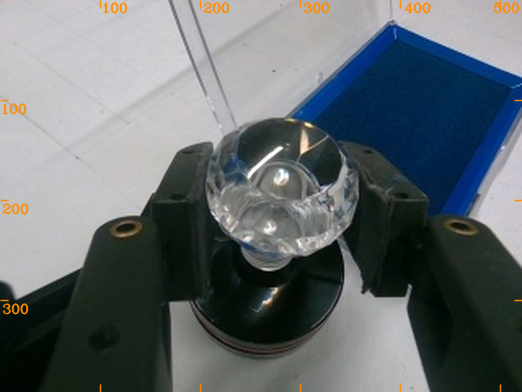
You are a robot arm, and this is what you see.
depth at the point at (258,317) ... 9.9 cm
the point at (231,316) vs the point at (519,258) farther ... the point at (519,258)
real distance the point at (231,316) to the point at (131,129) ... 11.5 cm
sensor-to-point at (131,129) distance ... 17.4 cm
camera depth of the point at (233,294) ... 10.1 cm
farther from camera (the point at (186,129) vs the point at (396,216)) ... the point at (186,129)
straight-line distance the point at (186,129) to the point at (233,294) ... 10.1 cm
